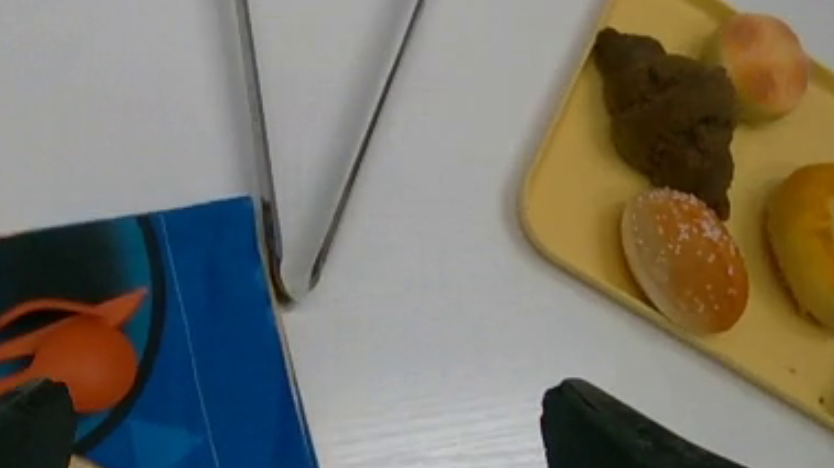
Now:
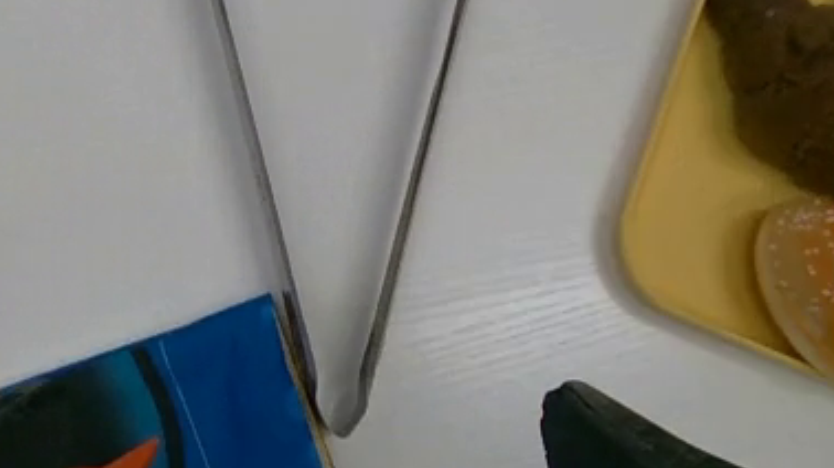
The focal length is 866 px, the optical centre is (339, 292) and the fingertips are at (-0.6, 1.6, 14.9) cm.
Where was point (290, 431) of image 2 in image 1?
[255, 300]
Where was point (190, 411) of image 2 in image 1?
[176, 271]
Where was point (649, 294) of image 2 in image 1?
[541, 248]
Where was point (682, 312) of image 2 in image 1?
[565, 265]
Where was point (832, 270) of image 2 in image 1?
[675, 229]
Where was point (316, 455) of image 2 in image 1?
[274, 323]
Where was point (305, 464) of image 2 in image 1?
[264, 329]
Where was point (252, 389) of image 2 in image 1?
[228, 265]
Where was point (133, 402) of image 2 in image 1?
[131, 256]
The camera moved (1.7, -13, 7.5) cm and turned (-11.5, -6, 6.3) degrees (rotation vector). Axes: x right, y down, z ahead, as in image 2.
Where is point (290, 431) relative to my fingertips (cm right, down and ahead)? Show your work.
Same point in image 1: (255, 300)
Lens distortion: small
With the camera's turn undone = (255, 300) rotated by (11.5, 6, -6.3) degrees = (337, 129)
Shift in y = 129 - 431 = -302 px
Pixels from centre = 129 - 292 = -163 px
Depth = (focal length * move down - pixels from centre * move ahead) / shift = (866 * (-13) - (-163) * 7.5) / (-302) = (-11258 - (-1222.5)) / (-302) = -10035.5 / (-302) = 33.2 cm
Right of the camera = (x - centre x) * depth / focal length = (290 - 339) * 33.2 / 866 = -1.9 cm
Down from the camera = (y - centre y) * depth / focal length = (431 - 292) * 33.2 / 866 = 5.3 cm
From the fingertips = (right, down, depth) - fingertips = (-1.9, 5.3, 33.2) - (-0.6, 1.6, 14.9) = (-1.3, 3.7, 18.3) cm
Is that point where the fingertips would close? no
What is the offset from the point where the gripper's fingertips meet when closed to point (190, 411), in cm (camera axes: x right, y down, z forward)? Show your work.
Same point in image 1: (176, 271)
Lens distortion: small
With the camera's turn undone = (176, 271) rotated by (11.5, 6, -6.3) degrees = (255, 109)
Shift in y = 109 - 411 = -302 px
Pixels from centre = 109 - 292 = -183 px
Depth = (focal length * move down - pixels from centre * move ahead) / shift = (866 * (-13) - (-183) * 7.5) / (-302) = (-11258 - (-1372.5)) / (-302) = -9885.5 / (-302) = 32.7 cm
Right of the camera = (x - centre x) * depth / focal length = (190 - 339) * 32.7 / 866 = -5.6 cm
Down from the camera = (y - centre y) * depth / focal length = (411 - 292) * 32.7 / 866 = 4.5 cm
From the fingertips = (right, down, depth) - fingertips = (-5.6, 4.5, 32.7) - (-0.6, 1.6, 14.9) = (-5.0, 2.9, 17.8) cm
Is that point where the fingertips would close? no
